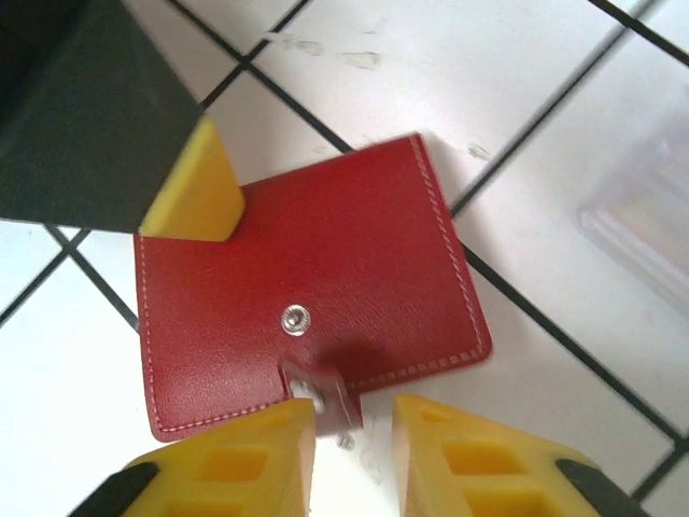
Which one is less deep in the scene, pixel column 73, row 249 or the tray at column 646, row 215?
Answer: The tray at column 646, row 215.
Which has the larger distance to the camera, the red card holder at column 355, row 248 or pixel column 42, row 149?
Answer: The red card holder at column 355, row 248.
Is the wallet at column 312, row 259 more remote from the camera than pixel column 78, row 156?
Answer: Yes.
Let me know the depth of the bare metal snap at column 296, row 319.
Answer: ~12.9 cm.
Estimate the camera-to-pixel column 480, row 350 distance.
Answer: ~12.1 cm.
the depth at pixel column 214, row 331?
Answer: ~13.1 cm.
